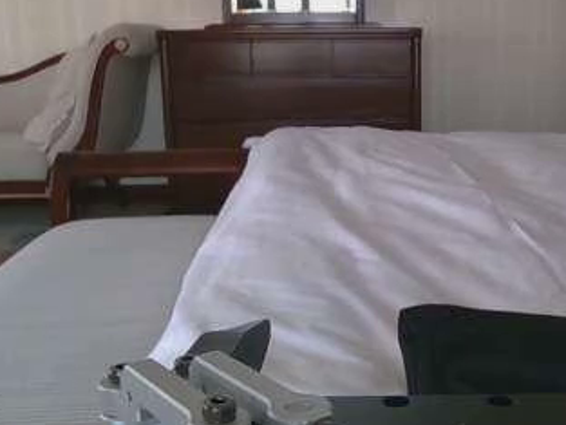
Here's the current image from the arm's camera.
Q1. Tell me the distance between the camera and the spot at <261, 53>. [mm]
A1. 3186 millimeters

Q2. How far is the spot at <203, 308> from me, looking through this camera, in mm?
A2. 712 millimeters

Q3. Could you estimate how far the spot at <62, 201> is from the camera, in mm?
A3. 1784 millimeters

Q4. What's the range from the camera to the spot at <481, 281>, in mm?
A4. 725 millimeters

Q5. Tell me how far into the scene the spot at <293, 198> sits, measured from the camera. [mm]
A5. 1102 millimeters

